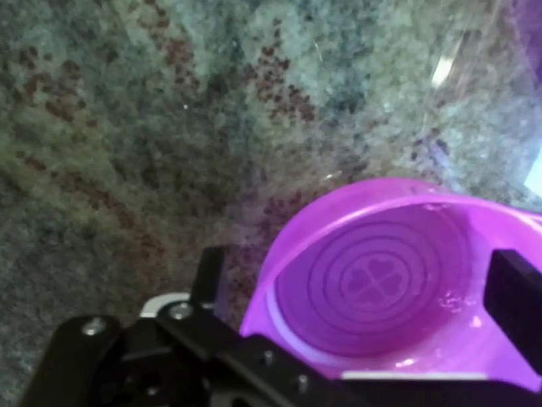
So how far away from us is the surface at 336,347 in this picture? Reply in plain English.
Approximately 223 millimetres.
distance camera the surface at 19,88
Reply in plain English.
About 167 millimetres.
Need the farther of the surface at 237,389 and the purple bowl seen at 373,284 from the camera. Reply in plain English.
My answer is the purple bowl seen at 373,284.
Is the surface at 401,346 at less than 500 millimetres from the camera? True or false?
True.
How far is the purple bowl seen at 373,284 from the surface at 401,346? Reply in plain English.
Estimated: 38 millimetres.
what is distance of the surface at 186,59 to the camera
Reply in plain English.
Close to 168 millimetres.
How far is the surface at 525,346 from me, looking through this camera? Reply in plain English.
Looks like 136 millimetres.
